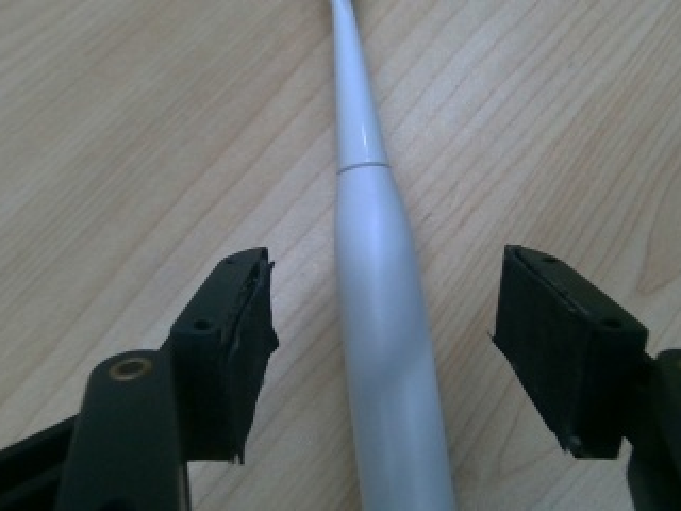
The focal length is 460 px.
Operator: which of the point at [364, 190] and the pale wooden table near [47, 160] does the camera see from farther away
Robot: The pale wooden table near [47, 160].
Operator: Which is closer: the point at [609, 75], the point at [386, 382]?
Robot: The point at [386, 382].
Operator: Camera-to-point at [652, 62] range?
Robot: 14.9 cm.
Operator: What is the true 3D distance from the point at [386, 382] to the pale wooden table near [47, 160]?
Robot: 13.9 cm.
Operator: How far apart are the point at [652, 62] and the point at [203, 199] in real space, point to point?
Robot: 15.3 cm.
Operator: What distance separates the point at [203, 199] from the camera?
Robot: 15.3 cm.
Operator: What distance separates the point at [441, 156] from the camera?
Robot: 15.0 cm.
